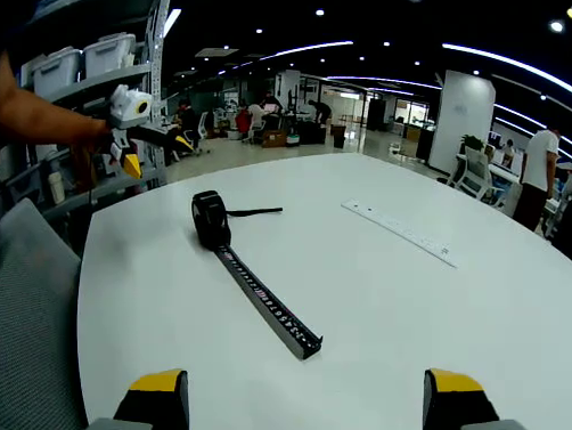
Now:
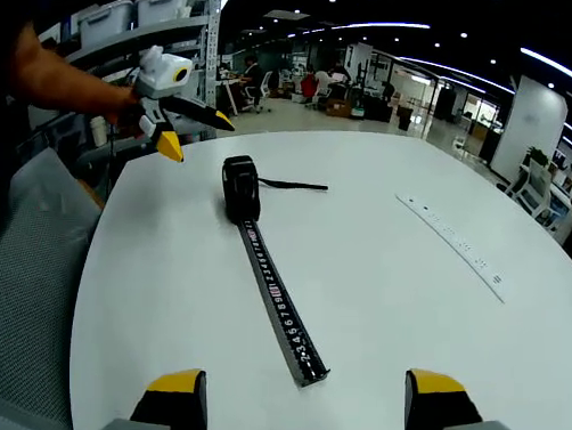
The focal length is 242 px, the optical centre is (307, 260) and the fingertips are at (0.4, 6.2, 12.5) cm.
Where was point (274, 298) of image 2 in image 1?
[261, 298]
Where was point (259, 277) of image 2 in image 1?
[244, 286]
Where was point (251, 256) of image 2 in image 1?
[232, 272]
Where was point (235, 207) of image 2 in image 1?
[208, 236]
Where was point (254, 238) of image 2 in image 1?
[231, 258]
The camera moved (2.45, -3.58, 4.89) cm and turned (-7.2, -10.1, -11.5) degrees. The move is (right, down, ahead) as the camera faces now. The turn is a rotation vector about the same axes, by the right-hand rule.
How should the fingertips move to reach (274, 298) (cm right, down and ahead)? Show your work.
Match in image 1: (261, 298)
Lens distortion: small
Corrected for the turn = (261, 298) rotated by (7.2, 10.1, 11.5) degrees = (301, 262)
Disparity in y = 262 - 298 = -36 px
Pixels from centre = 262 - 260 = 2 px
Depth = (focal length · move down - pixels from centre · move ahead) / disparity = (242 · (-3.58) - 2 · 4.89) / (-36) = (-866.36 - 9.78) / (-36) = -876.14 / (-36) = 24.3 cm
Right of the camera = (x - centre x) · depth / focal length = (274 - 307) · 24.3 / 242 = -3.3 cm
Down from the camera = (y - centre y) · depth / focal length = (298 - 260) · 24.3 / 242 = 3.8 cm
From the fingertips = (right, down, depth) - fingertips = (-3.3, 3.8, 24.3) - (0.4, 6.2, 12.5) = (-3.7, -2.4, 11.8) cm
Between the fingers? no
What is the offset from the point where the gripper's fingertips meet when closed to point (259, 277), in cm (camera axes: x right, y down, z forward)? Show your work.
Match in image 1: (244, 286)
Lens distortion: small
Corrected for the turn = (244, 286) rotated by (7.2, 10.1, 11.5) degrees = (287, 247)
Disparity in y = 247 - 277 = -30 px
Pixels from centre = 247 - 260 = -13 px
Depth = (focal length · move down - pixels from centre · move ahead) / disparity = (242 · (-3.58) - (-13) · 4.89) / (-30) = (-866.36 - (-63.57)) / (-30) = -802.79 / (-30) = 26.8 cm
Right of the camera ≈ -5.4 cm
Down from the camera ≈ 2.0 cm
From the fingertips = (right, down, depth) - fingertips = (-5.4, 2.0, 26.8) - (0.4, 6.2, 12.5) = (-5.8, -4.2, 14.3) cm
Between the fingers? no
